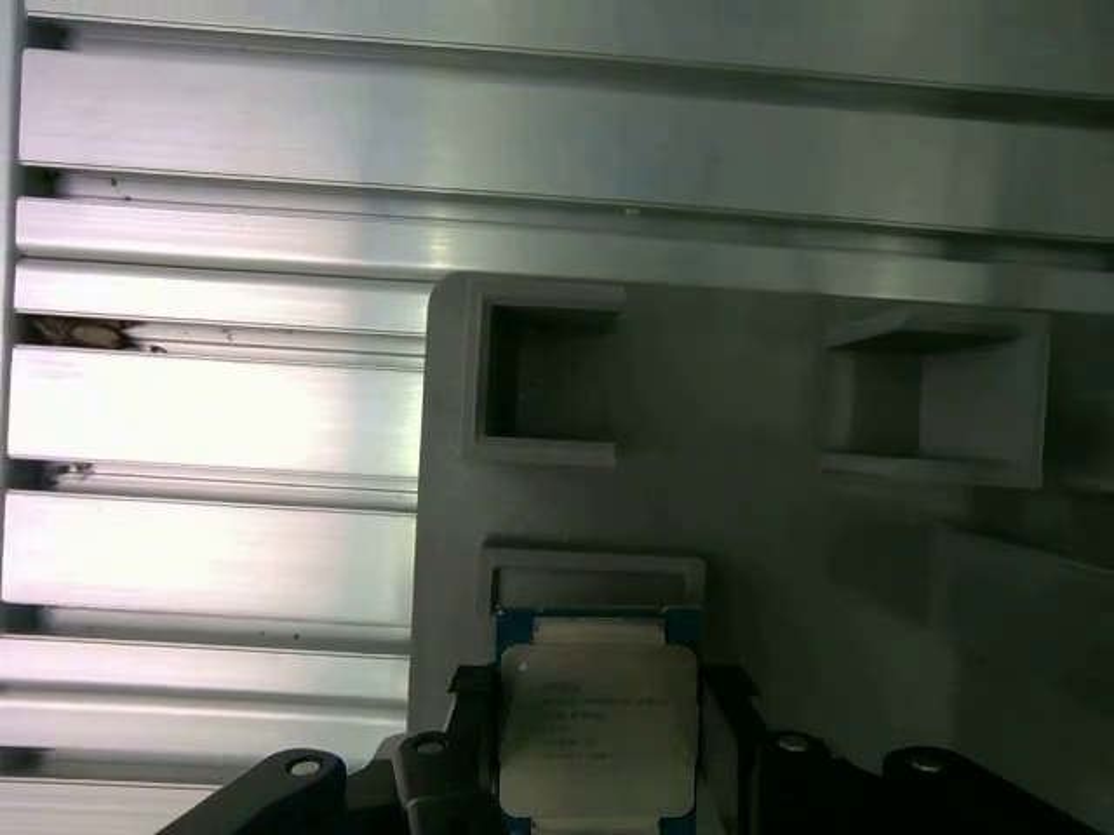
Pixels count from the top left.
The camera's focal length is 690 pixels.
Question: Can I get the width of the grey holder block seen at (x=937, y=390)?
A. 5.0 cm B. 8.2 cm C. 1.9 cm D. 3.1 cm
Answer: A. 5.0 cm

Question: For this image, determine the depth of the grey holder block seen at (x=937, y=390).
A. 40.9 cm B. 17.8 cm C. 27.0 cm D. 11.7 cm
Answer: B. 17.8 cm

